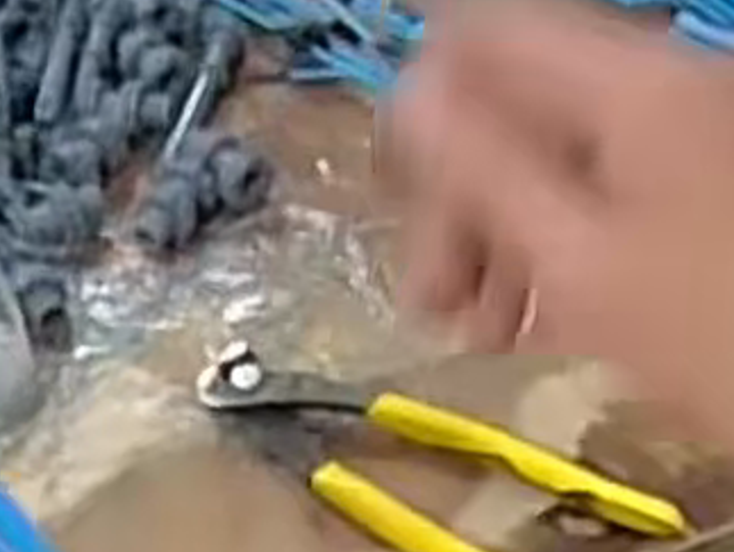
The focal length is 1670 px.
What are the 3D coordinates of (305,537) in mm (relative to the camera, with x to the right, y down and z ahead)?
(-20, 86, 546)

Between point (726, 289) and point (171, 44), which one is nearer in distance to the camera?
point (726, 289)

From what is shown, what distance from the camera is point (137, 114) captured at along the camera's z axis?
0.700 metres

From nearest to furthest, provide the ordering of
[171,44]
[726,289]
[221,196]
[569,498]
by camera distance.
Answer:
[726,289], [569,498], [221,196], [171,44]

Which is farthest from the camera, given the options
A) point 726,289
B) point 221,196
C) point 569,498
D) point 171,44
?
point 171,44

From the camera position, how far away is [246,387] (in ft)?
1.886

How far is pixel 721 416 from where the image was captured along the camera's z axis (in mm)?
321

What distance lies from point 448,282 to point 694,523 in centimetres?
20.4

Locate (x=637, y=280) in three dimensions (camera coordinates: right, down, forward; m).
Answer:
(0.051, 0.001, 0.316)

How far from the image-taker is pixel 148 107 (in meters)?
0.703

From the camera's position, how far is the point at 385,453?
0.569 metres

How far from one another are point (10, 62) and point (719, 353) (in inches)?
18.42

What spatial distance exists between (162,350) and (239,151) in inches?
3.87

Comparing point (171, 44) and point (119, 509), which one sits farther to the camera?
point (171, 44)

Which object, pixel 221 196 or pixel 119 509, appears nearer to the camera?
pixel 119 509

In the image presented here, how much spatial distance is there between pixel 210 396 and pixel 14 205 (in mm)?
132

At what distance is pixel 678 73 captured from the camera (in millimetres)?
309

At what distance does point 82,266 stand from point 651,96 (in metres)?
0.367

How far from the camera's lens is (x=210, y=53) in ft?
2.391

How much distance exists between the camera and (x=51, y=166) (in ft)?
2.210

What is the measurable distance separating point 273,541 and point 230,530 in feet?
0.053

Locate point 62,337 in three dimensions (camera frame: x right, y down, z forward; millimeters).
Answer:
(-113, 23, 617)

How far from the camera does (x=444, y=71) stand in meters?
0.341
